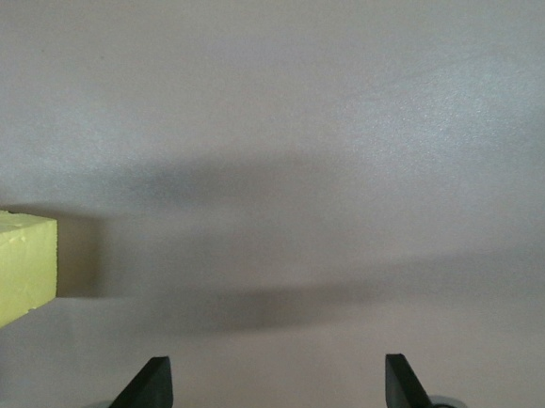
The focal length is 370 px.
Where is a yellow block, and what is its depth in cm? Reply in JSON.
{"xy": [28, 237], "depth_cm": 22.7}
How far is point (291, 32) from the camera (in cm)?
22.0
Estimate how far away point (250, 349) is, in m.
0.262
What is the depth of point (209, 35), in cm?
22.2
